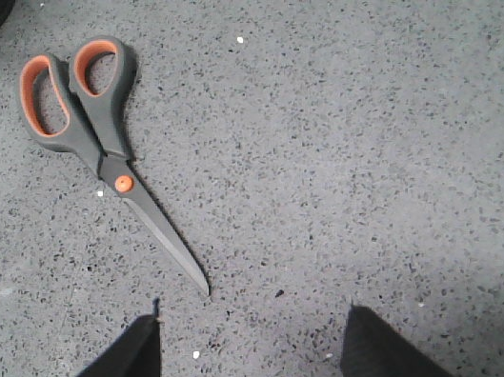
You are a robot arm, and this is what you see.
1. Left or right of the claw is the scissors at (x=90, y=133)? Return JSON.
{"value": "left"}
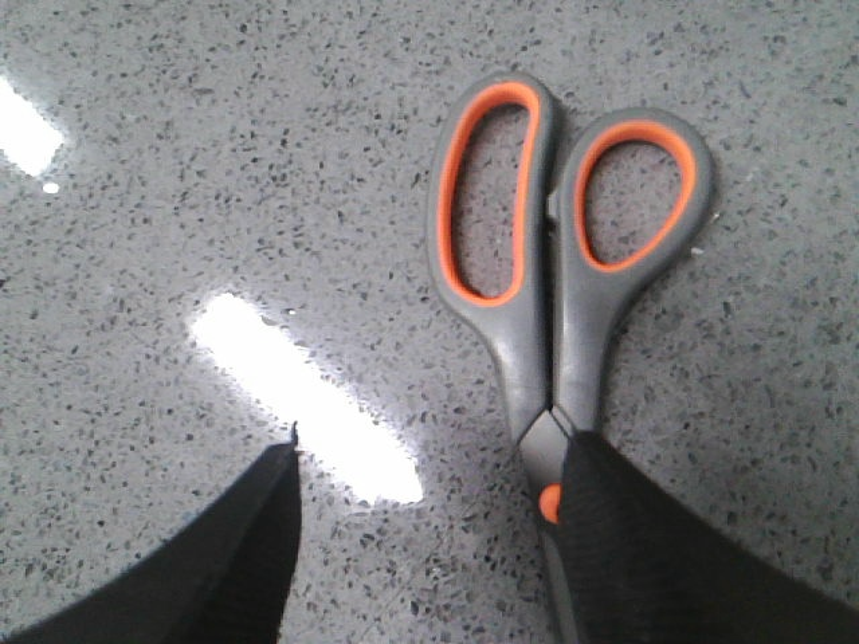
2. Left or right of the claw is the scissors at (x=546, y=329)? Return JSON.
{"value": "right"}
